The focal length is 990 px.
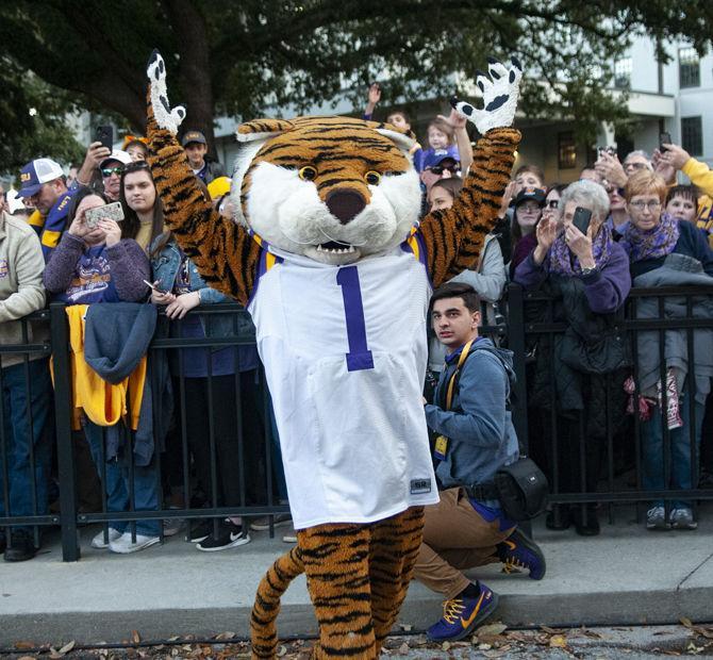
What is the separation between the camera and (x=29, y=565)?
17.9 ft

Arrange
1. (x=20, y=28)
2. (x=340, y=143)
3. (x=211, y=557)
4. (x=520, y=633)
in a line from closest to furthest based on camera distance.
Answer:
(x=340, y=143) → (x=520, y=633) → (x=211, y=557) → (x=20, y=28)

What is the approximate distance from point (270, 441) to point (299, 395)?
7.44ft

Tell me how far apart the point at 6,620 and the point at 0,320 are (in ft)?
5.30

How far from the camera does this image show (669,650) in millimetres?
4359

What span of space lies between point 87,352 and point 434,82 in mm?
12464

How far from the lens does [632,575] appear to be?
4.86 meters

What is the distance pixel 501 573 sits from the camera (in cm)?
503

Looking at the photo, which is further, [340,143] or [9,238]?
[9,238]

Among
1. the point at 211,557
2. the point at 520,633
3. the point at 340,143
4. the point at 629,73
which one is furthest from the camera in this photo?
the point at 629,73

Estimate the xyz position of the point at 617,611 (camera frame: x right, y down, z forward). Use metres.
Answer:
(1.22, 1.32, 4.65)

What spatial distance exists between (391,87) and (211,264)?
47.6 feet

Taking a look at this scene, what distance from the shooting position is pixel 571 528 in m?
5.64

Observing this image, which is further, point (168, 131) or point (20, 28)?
point (20, 28)

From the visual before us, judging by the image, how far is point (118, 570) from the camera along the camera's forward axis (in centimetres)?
529

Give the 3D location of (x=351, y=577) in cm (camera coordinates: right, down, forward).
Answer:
(-2, 82, 329)

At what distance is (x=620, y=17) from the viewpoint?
13.8 meters

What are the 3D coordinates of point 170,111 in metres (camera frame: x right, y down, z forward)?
(-0.68, -0.80, 3.66)

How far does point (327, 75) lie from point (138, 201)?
10463 mm

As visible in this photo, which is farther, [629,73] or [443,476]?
[629,73]

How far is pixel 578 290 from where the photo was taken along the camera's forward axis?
17.2 feet

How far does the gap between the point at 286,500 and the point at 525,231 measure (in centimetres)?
233

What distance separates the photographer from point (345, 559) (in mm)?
3311
